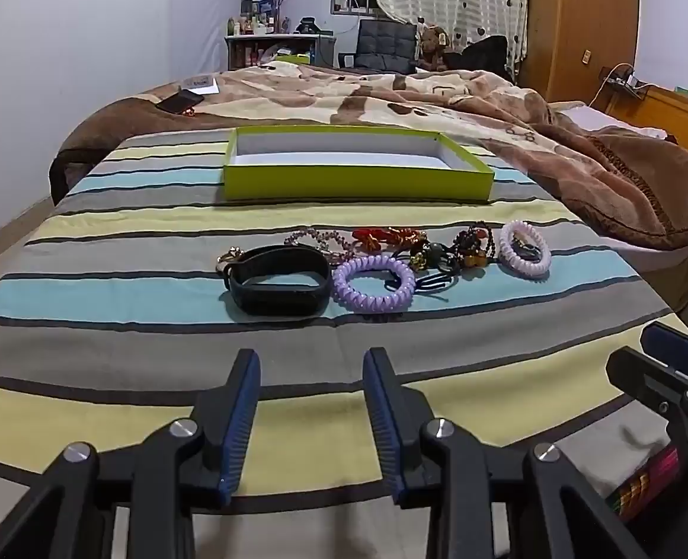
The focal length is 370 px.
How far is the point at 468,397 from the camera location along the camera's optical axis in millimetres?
168

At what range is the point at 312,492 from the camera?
12.6 cm

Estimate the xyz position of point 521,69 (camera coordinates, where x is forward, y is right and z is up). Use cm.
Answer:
(214.3, 135.6, 151.7)

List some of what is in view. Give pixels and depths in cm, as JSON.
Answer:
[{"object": "green tray", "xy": [356, 180], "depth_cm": 33.1}, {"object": "striped bed", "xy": [137, 330], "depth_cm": 18.3}, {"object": "blanket", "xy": [581, 137], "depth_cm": 91.0}]

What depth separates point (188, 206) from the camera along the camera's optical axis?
30.5 cm

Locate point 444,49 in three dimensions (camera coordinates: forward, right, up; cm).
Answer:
(215.9, 75.5, 161.8)

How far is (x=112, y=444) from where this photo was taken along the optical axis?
12.5cm

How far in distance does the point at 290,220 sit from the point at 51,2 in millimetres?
1656

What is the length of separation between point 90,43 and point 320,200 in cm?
170.4

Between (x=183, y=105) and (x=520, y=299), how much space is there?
3.158 ft

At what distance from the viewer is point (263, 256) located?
231 mm

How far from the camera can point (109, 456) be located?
0.212ft

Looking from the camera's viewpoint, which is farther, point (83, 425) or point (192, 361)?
point (192, 361)

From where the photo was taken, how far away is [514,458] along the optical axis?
2.89 inches

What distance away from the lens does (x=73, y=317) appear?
0.18 meters

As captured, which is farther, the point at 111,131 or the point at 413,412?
the point at 111,131

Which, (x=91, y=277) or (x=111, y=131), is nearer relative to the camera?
(x=91, y=277)

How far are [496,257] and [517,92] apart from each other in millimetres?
1382
